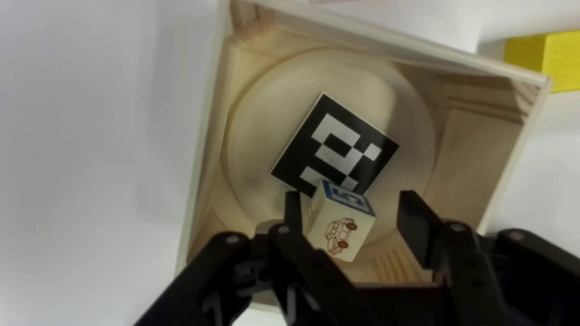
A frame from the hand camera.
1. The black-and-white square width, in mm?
53 mm.
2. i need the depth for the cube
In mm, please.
165 mm.
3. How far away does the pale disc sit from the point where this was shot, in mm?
177 mm.
